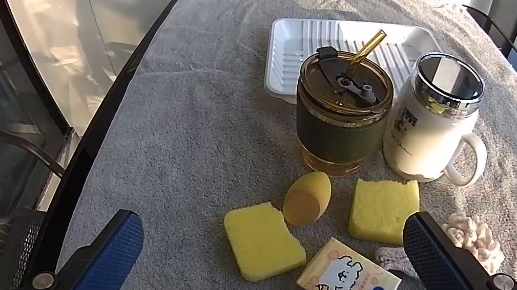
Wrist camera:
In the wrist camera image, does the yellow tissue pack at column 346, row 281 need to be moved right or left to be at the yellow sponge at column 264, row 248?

left

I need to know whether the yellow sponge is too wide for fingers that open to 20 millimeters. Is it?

yep

